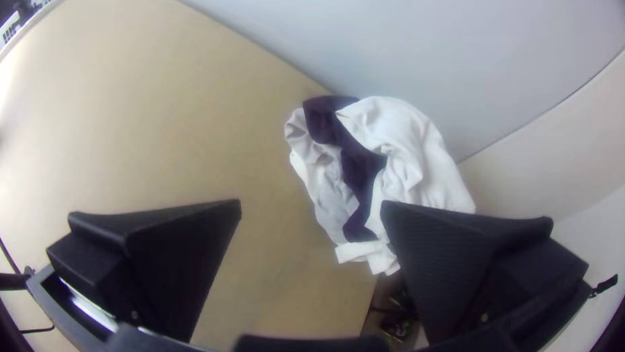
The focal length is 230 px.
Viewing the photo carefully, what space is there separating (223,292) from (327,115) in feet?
1.029

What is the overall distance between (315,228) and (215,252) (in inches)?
13.67

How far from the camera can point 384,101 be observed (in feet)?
1.104

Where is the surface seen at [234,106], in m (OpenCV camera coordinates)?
(-0.154, -0.134, 0.421)

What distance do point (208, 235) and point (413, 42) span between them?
0.592m

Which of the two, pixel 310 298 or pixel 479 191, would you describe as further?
pixel 479 191

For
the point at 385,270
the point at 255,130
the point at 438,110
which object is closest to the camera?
the point at 385,270

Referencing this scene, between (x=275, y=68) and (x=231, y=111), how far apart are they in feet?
0.558

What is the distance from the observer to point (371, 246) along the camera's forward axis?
339 mm

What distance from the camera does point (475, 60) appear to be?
424 millimetres

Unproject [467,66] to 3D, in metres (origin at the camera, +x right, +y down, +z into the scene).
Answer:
(0.408, -0.270, 0.450)

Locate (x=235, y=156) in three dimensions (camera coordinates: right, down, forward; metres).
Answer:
(-0.136, -0.033, 0.393)

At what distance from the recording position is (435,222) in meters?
0.068

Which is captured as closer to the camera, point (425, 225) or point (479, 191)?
point (425, 225)

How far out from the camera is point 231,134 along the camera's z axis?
403mm

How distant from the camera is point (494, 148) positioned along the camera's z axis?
2.034 ft

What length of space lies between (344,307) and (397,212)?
0.384m

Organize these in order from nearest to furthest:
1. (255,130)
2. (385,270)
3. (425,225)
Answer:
(425,225) < (385,270) < (255,130)

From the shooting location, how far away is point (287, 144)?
0.451 meters

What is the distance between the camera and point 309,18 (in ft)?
1.625

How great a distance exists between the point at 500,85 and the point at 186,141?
0.772 m

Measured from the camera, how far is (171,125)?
13.73 inches

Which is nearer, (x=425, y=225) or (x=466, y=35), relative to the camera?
(x=425, y=225)
